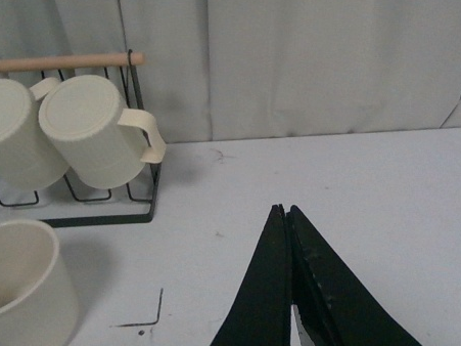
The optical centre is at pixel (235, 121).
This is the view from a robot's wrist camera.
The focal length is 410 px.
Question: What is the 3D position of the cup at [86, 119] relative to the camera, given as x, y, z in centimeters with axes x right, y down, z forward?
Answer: (-13.4, -0.2, 36.5)

